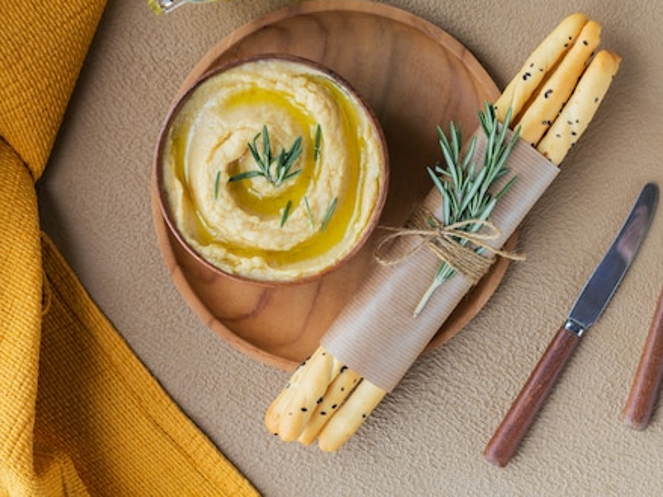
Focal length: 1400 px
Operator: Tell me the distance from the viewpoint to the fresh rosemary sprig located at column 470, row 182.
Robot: Estimated at 28.1 in.
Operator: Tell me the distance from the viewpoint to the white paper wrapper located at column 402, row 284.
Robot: Estimated at 28.4 in.
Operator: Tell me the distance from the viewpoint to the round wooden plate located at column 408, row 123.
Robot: Estimated at 29.4 in.
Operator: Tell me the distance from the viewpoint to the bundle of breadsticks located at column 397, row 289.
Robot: Estimated at 28.4 in.
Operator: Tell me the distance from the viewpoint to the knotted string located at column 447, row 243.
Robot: Estimated at 28.2 in.
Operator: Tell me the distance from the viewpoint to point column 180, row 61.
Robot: Estimated at 30.3 in.
